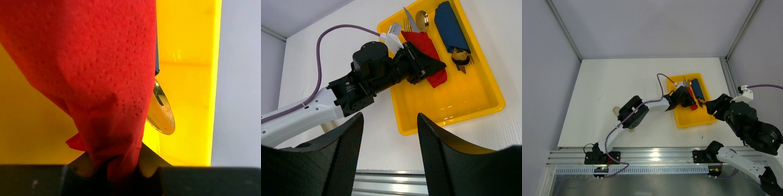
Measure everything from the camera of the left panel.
If I'm looking through this camera, how far away is the spoon at (x=161, y=113)? I'd say 166 millimetres.
From the viewpoint of this shot, is the spot at pixel (x=174, y=66) under 300 millimetres away? Answer yes or no. yes
Compute the depth of the spot at pixel (x=70, y=83) in camera coordinates. Approximately 62 millimetres.
